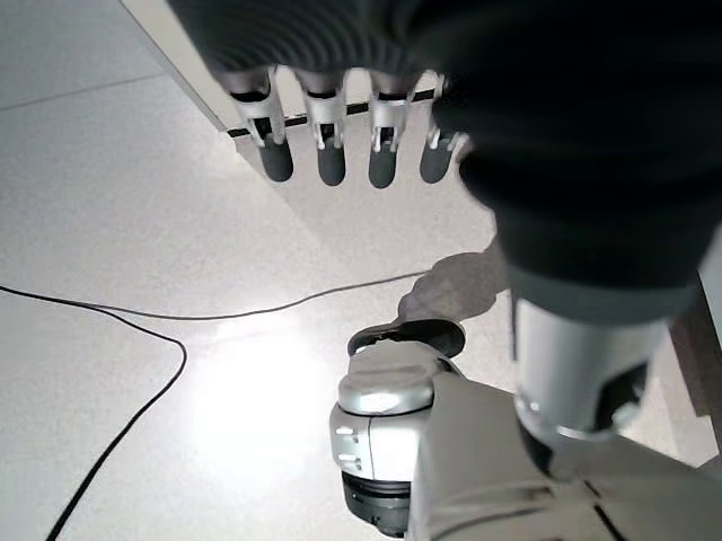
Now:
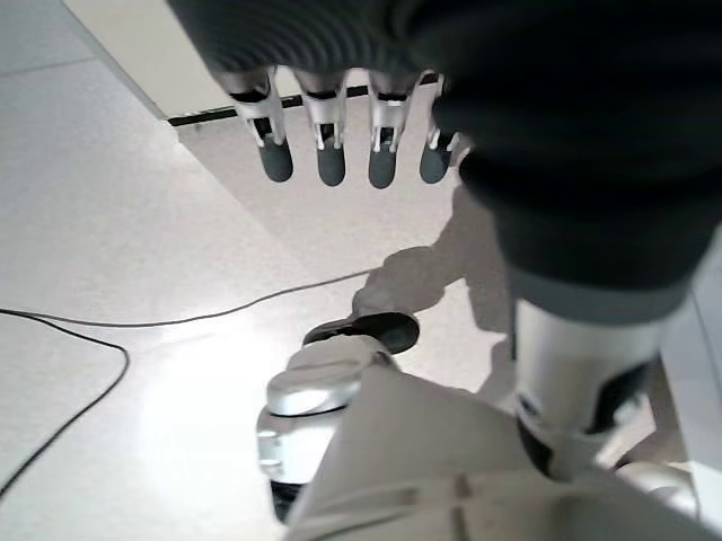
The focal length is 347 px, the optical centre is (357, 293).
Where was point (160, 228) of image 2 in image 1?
[219, 232]
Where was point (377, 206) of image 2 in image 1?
[422, 213]
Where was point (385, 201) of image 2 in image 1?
[430, 207]
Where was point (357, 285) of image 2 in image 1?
[402, 290]
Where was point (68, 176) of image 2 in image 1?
[138, 183]
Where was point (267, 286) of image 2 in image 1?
[315, 288]
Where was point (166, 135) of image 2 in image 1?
[225, 146]
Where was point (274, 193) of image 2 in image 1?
[323, 199]
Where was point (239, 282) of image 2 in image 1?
[289, 284]
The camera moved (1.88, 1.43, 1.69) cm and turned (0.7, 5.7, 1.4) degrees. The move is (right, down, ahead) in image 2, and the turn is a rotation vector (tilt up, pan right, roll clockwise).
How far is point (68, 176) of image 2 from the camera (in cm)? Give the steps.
In image 1: (138, 183)
Lens distortion: small
With the camera's turn undone = (138, 183) rotated by (-0.7, -5.7, -1.4) degrees = (84, 186)
Disparity in x = 84 − 68 = 16 px
Pixels from centre = 84 − 357 = -273 px
Depth = (focal length × move right − pixels from centre × move ahead) ÷ disparity = (347 × 1.88 − (-273) × 1.69) ÷ 16 = (652.36 − (-461.37)) ÷ 16 = 1113.73 ÷ 16 = 69.6 cm
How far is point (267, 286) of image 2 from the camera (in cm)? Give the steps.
In image 1: (315, 288)
Lens distortion: small
With the camera's turn undone = (315, 288) rotated by (-0.7, -5.7, -1.4) degrees = (279, 294)
Disparity in x = 279 − 267 = 12 px
Pixels from centre = 279 − 357 = -78 px
Depth = (focal length × move right − pixels from centre × move ahead) ÷ disparity = (347 × 1.88 − (-78) × 1.69) ÷ 12 = (652.36 − (-131.82)) ÷ 12 = 784.18 ÷ 12 = 65.3 cm
